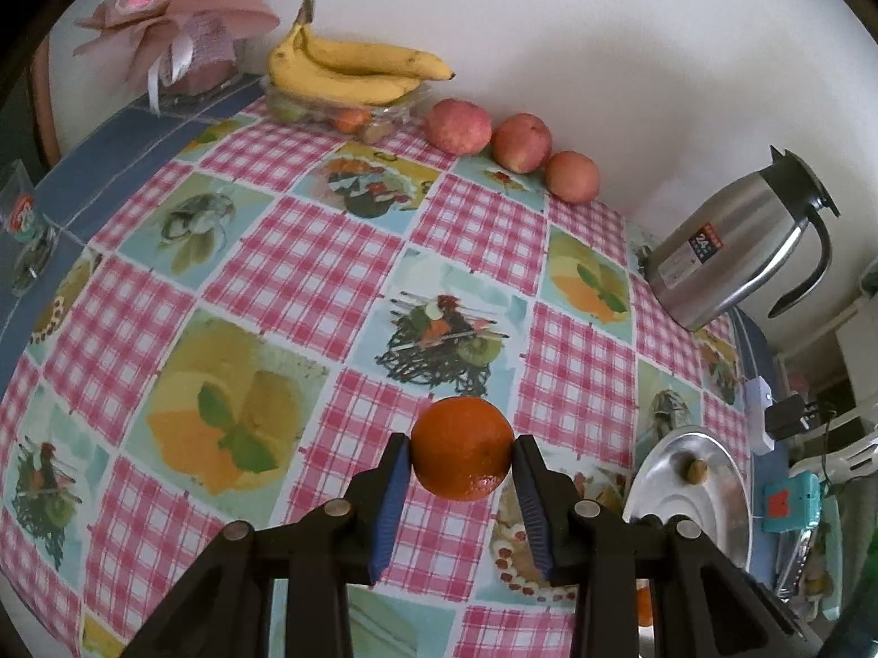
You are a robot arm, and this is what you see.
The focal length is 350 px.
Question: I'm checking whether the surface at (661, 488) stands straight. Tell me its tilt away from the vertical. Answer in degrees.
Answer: around 84°

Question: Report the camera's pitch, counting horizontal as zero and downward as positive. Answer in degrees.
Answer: around 56°

